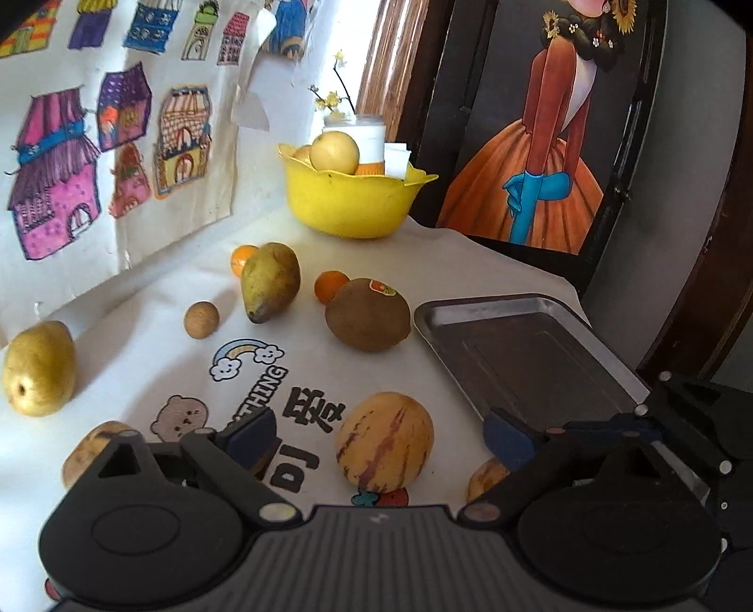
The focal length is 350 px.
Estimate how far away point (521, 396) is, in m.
0.262
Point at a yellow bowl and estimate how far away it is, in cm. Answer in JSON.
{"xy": [350, 203], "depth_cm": 38.9}
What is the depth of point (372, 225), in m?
0.424
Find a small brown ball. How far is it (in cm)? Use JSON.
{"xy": [201, 320], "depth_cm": 23.3}
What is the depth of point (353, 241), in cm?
44.5
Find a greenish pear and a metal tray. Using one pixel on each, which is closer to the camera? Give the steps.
Greenish pear: at (271, 281), depth ~ 25.9 cm
Metal tray: at (527, 349), depth ~ 31.6 cm
Compare the depths: 25.9 < 31.6
Answer: greenish pear
